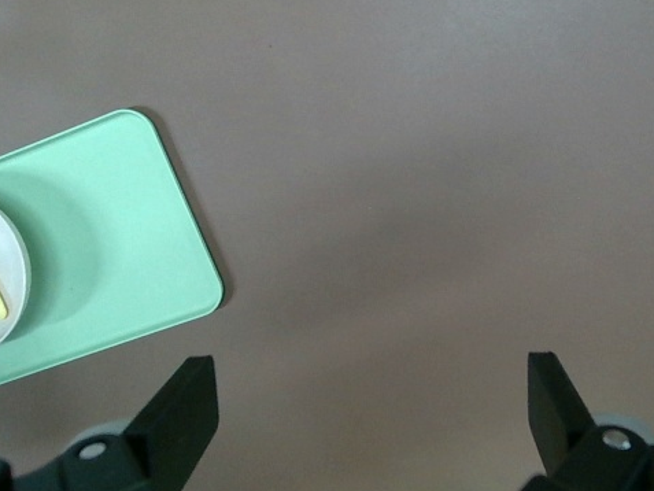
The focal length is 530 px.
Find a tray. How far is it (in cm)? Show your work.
Position in the image: (92, 196)
Opposite edges: (30, 146), (100, 349)
Apparent size = √((100 - 30)² + (349 - 146)²) = 215 px
Real size ≈ 26.9 cm
Distance from the camera = focal length · real size / apparent size = 530 · 26.9 / 215 = 66.3 cm
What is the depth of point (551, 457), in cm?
12.3
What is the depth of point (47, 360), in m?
0.68
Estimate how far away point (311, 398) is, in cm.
66.8
